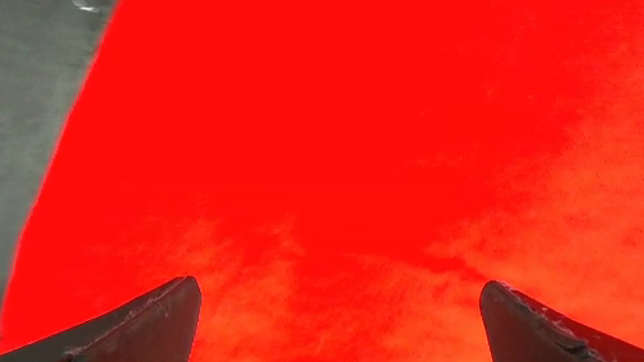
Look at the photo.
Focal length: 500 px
- How far into the scene is the red cloth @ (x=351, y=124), counting from the camera?
- 23.0 cm
